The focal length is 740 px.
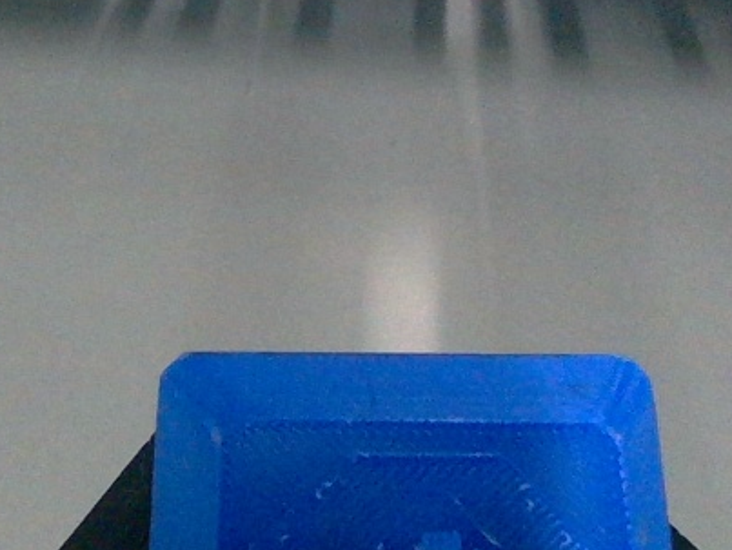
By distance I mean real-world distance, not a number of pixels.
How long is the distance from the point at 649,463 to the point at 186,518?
4.0cm

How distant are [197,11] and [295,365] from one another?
1112 mm

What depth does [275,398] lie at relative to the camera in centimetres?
6.4

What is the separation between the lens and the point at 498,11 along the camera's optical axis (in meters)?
1.114

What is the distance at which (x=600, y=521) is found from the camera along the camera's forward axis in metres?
0.064

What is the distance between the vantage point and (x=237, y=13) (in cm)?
107.3

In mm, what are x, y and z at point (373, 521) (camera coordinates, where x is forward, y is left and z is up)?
(63, 0, -21)

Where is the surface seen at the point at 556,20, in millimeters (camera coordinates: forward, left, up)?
(1109, -285, 384)

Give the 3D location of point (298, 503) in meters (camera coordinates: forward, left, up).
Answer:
(0.062, 0.006, -0.019)

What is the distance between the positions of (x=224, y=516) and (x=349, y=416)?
0.044 ft

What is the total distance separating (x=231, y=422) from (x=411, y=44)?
104.9 centimetres

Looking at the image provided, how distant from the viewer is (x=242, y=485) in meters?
0.062

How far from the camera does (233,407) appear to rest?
0.064 metres

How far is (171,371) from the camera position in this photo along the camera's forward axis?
0.066 m

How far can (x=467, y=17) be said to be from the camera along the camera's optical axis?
1.100 m

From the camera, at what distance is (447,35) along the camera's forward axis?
1071 millimetres
